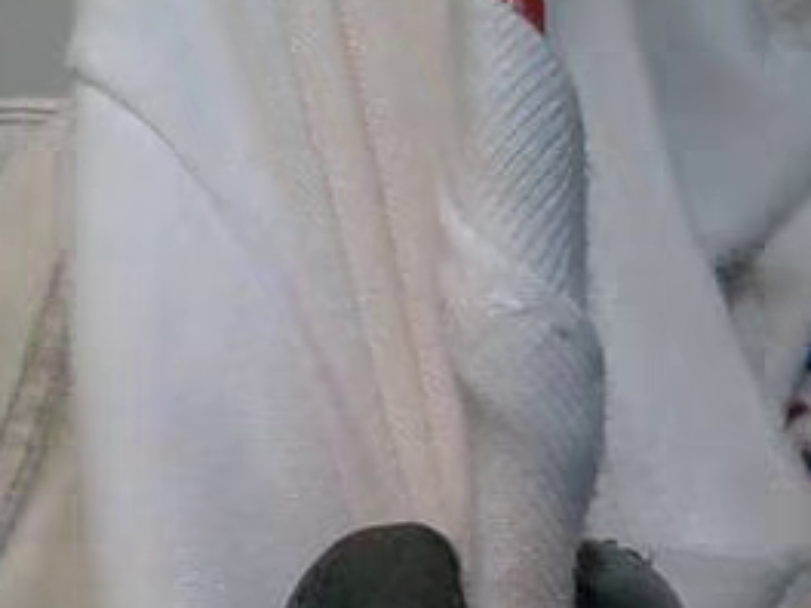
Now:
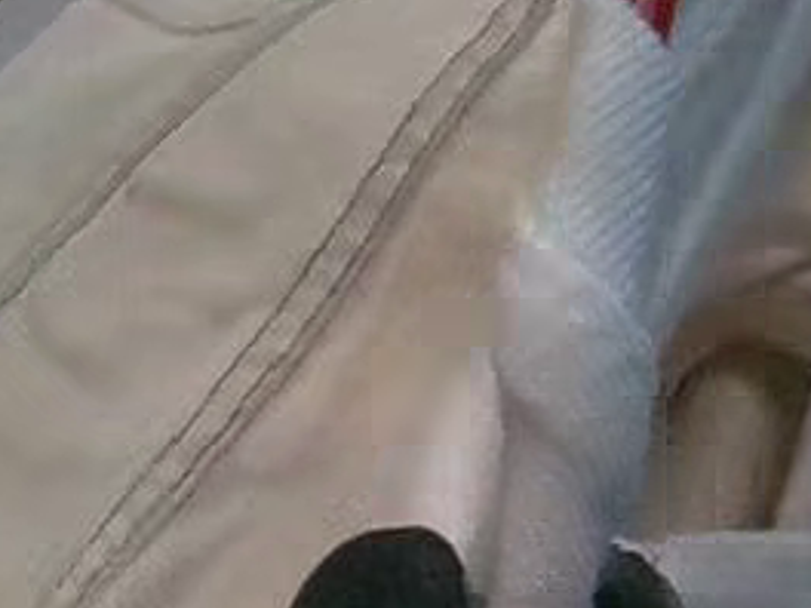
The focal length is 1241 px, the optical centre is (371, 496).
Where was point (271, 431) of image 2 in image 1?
out of view
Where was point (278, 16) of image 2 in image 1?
out of view
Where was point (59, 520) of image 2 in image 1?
out of view
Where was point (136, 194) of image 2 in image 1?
out of view
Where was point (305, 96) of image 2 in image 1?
out of view
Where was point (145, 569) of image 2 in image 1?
out of view
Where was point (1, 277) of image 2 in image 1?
out of view
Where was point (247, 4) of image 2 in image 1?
out of view
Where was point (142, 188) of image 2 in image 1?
out of view
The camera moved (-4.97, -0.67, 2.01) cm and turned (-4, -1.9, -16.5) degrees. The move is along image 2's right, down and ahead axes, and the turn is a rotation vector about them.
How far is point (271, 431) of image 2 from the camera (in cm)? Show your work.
In image 1: out of view, so can't triangulate
Depth ≈ 24.2 cm
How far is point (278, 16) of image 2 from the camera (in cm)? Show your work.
In image 1: out of view, so can't triangulate
Depth ≈ 30.9 cm
